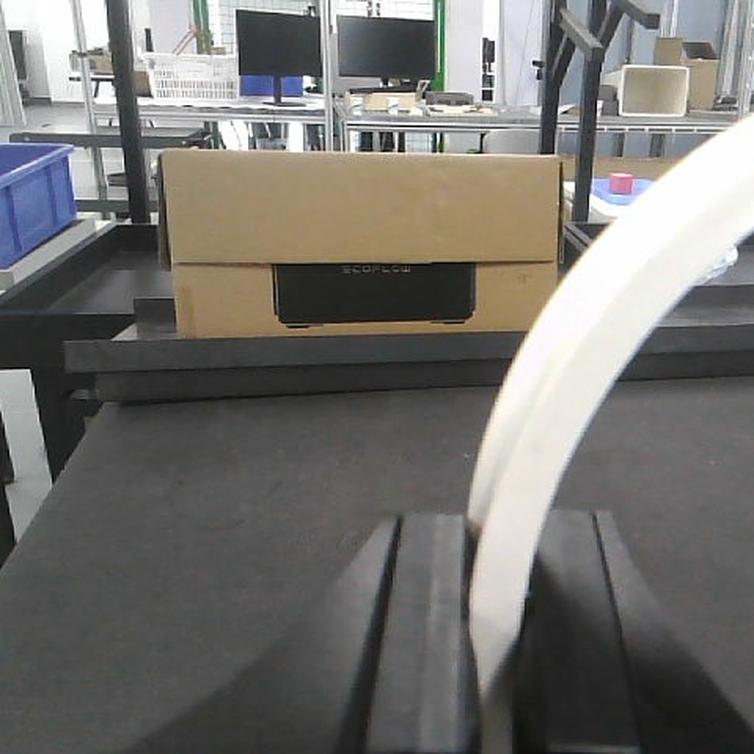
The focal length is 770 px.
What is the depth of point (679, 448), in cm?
84.0
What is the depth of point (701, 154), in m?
0.09
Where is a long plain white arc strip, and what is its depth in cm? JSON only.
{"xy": [644, 263], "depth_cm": 8.7}
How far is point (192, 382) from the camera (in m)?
0.89
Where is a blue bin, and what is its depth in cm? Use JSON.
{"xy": [36, 204], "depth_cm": 148.3}
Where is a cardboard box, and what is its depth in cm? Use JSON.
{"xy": [417, 242], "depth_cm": 90.6}
